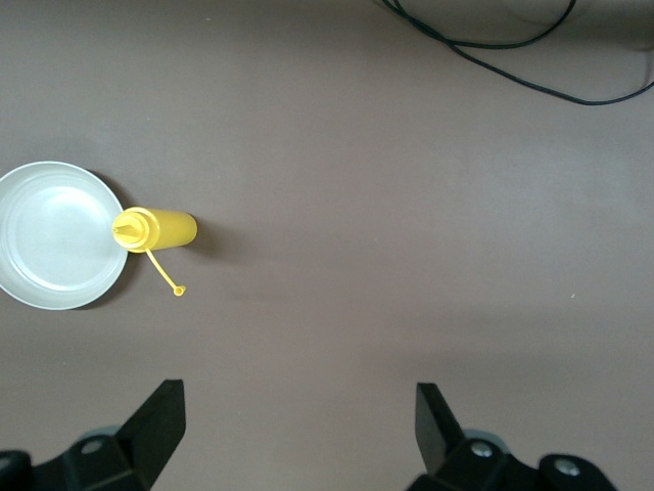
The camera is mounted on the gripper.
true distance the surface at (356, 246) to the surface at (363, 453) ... 0.306m.
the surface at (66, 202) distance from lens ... 0.539m.
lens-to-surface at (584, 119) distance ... 0.552m.
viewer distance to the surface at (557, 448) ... 0.583m.
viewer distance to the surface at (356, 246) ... 0.557m.
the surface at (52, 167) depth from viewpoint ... 0.522m.
